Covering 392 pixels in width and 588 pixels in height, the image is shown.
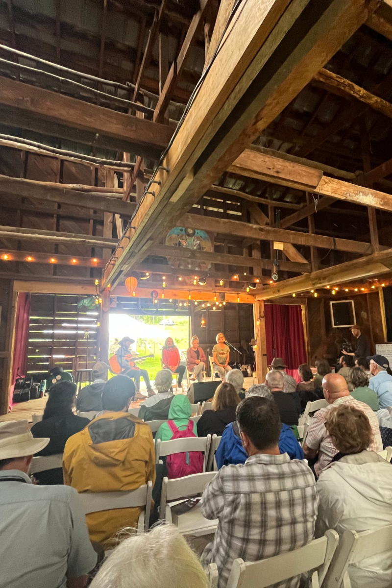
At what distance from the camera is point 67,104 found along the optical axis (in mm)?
1948

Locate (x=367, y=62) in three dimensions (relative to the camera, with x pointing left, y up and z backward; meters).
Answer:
(-3.07, 4.15, -5.05)

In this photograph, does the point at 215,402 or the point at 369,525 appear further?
the point at 215,402

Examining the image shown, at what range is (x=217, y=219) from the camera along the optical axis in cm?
444

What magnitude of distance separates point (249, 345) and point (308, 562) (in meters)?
11.4

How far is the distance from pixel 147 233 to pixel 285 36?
92.5 inches

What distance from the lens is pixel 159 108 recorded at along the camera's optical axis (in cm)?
244

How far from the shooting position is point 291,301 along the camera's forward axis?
11352 millimetres

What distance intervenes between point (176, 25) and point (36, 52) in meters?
3.49

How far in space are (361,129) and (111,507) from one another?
753 cm

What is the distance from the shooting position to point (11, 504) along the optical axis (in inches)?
38.8

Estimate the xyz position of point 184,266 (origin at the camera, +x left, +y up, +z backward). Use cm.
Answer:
(34, 82, -836)

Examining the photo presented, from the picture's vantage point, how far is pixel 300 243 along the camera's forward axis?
201 inches

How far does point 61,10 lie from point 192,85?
2.32 meters

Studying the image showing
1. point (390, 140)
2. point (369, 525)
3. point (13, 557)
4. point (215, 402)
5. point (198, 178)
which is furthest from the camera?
point (390, 140)

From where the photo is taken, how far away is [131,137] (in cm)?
219

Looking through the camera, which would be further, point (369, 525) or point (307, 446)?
point (307, 446)

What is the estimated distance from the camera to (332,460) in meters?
1.58

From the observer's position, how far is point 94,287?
7.94 metres

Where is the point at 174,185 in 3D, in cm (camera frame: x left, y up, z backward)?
(17, 85, -219)

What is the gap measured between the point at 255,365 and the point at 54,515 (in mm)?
9596

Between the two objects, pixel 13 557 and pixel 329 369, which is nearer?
pixel 13 557

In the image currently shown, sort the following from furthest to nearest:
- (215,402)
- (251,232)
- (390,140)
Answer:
1. (390,140)
2. (251,232)
3. (215,402)
